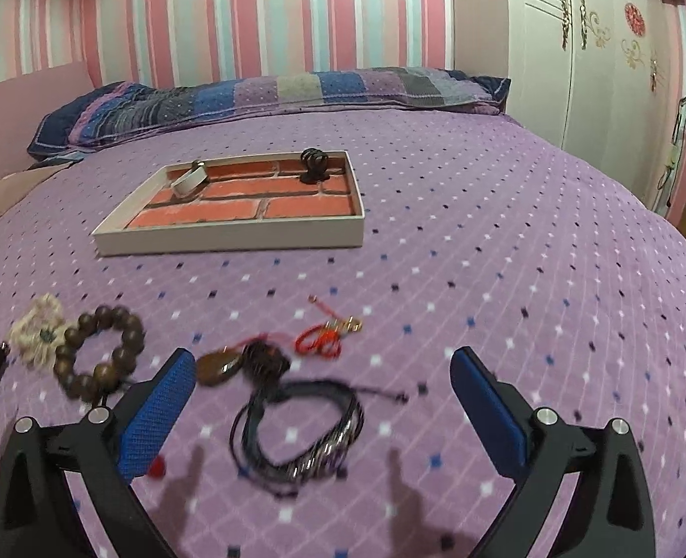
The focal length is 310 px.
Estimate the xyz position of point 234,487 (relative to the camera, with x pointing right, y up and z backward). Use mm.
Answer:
(-55, -113, -131)

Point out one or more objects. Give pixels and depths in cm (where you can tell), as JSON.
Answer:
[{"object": "tray", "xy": [230, 244], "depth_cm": 30.8}, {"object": "black cord bracelet", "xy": [305, 434]}, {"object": "red cord charm", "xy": [325, 341]}, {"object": "brown pendant", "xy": [220, 369], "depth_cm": 18.7}, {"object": "dark wooden bead bracelet", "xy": [100, 351]}]

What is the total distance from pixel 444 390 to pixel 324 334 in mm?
90

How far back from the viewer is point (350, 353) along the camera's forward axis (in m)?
0.21

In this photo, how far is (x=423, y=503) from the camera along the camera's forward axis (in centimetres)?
12.6

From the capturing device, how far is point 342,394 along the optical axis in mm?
175

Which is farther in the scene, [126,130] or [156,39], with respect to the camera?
[156,39]

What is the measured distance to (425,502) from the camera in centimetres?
12.6

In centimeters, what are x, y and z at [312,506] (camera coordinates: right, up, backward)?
(-1.3, -11.6, -12.6)

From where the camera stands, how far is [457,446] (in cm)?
15.1

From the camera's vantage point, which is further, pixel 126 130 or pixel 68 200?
pixel 126 130

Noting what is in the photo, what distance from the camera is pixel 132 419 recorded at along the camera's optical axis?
0.204 ft

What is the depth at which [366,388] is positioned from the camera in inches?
7.32

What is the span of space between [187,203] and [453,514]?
18.64 inches

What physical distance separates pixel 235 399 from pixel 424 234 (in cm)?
26.0

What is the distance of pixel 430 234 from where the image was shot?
0.34 metres

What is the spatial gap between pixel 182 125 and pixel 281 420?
115.7 centimetres

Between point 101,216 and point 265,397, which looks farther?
point 101,216
